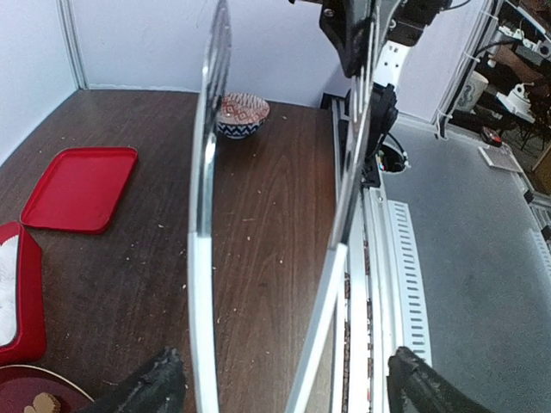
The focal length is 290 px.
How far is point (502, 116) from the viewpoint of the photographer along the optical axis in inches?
35.41

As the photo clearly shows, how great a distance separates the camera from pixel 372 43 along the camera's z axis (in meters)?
0.114

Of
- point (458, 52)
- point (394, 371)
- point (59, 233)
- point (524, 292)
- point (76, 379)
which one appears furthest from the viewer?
point (458, 52)

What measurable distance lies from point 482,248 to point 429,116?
0.395 meters

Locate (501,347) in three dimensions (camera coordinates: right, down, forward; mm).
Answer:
(318, 192, 310)

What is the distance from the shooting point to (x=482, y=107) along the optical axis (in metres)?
0.849

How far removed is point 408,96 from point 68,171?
30.06 inches

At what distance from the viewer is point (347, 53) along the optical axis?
12.4 centimetres

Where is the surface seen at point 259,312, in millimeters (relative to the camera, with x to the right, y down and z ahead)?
(-28, 114, 326)

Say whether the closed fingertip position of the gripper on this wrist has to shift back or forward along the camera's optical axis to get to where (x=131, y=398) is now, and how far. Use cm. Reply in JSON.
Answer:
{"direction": "back", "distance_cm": 3.7}

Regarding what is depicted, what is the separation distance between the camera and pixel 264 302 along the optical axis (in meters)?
0.335

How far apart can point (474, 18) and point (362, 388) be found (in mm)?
738

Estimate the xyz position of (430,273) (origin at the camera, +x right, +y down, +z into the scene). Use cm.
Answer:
(21.5, 8.5, 38.3)

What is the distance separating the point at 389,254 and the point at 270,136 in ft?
1.015

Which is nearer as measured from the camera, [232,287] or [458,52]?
[232,287]

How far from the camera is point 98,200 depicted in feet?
1.302

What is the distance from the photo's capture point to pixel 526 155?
2.194 m

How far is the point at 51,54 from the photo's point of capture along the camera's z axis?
50.8cm

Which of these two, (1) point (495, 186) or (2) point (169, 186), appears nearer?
(2) point (169, 186)

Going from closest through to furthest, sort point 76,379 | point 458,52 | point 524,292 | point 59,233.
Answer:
point 76,379
point 59,233
point 524,292
point 458,52

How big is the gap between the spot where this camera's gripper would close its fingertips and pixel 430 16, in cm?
22.2

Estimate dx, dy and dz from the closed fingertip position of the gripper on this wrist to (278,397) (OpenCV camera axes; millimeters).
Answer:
(-6, 139, 173)

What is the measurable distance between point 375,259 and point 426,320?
11.2 cm

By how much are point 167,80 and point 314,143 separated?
1.462ft

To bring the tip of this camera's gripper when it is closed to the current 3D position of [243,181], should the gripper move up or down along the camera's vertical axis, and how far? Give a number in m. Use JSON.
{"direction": "up", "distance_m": 0.107}

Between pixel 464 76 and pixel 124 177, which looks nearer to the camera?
pixel 124 177

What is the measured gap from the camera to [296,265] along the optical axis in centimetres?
37.3
